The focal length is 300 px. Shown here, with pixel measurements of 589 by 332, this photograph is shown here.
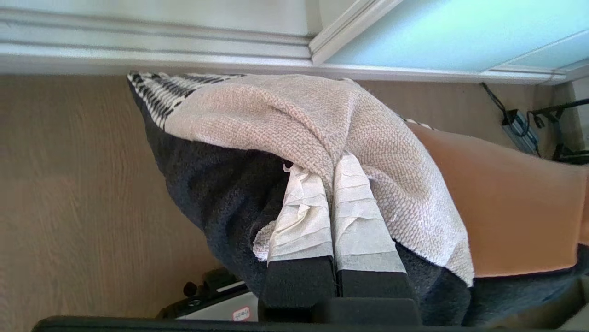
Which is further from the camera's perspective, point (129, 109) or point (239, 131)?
point (129, 109)

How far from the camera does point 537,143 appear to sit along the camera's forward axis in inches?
53.89

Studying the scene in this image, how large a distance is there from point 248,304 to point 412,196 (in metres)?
0.464

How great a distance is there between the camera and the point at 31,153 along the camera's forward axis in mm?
601

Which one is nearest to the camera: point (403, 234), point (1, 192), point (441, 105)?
point (403, 234)

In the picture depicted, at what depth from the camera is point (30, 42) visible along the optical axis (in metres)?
0.611

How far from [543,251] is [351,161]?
169mm

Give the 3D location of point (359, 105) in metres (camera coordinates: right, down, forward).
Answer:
(0.028, -0.028, 0.132)

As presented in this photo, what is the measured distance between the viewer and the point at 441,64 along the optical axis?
1.037 metres

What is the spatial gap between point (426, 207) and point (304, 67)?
84.8 centimetres

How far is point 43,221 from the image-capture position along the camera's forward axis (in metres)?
0.595

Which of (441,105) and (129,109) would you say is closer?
(129,109)

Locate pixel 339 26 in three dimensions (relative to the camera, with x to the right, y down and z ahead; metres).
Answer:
(0.104, -0.345, 0.723)

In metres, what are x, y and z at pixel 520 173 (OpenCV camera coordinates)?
(0.157, 0.003, 0.209)

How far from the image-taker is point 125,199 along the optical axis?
2.200 ft

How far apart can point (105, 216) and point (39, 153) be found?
178 millimetres

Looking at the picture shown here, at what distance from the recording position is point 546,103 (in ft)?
5.001

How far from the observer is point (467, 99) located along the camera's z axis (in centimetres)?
123.2

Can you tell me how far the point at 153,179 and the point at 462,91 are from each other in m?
1.194

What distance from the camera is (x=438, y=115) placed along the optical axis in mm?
1141

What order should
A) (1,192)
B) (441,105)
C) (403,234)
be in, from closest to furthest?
(403,234) < (1,192) < (441,105)

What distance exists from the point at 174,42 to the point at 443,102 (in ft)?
3.199
